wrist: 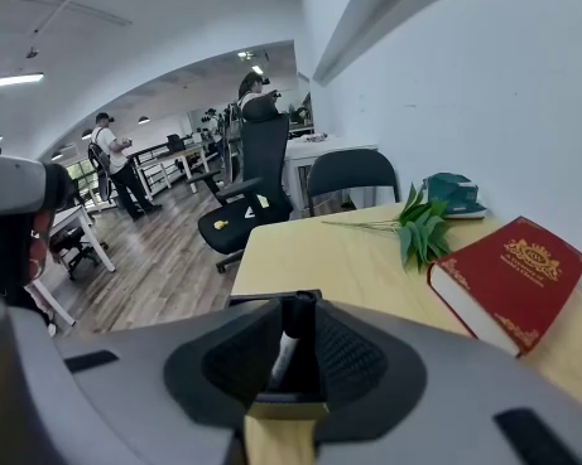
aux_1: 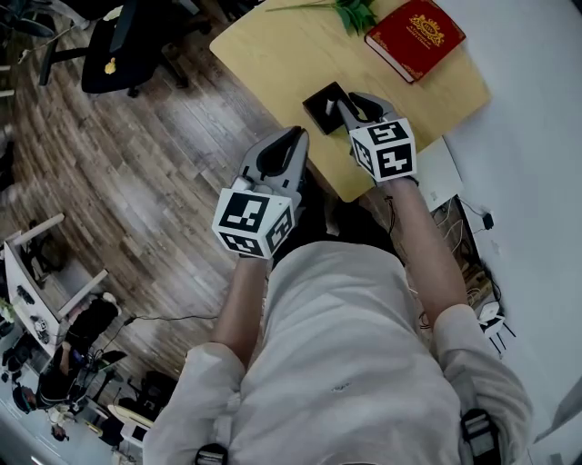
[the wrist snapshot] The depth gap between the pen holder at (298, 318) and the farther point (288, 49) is 2.78 m.
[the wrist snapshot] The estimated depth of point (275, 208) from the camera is 1.18 m.
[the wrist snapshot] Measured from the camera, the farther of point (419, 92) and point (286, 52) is point (286, 52).
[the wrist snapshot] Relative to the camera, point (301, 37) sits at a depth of 1.92 m.
